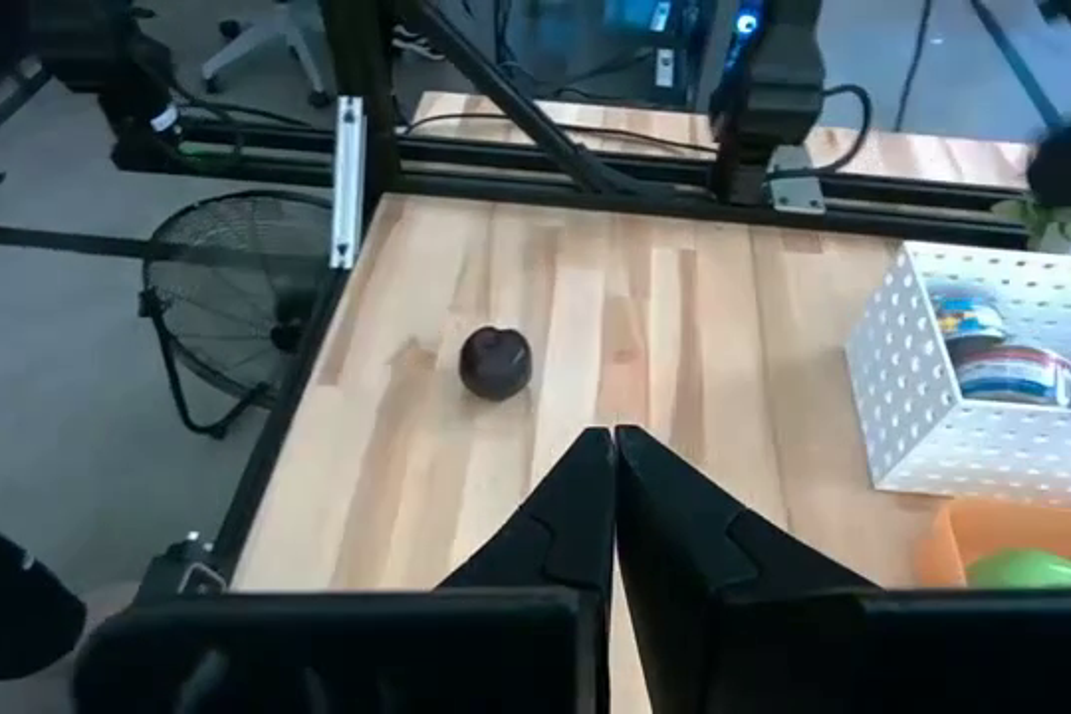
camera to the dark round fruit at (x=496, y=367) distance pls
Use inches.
19.1 inches.

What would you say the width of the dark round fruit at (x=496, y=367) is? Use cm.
5.4 centimetres.

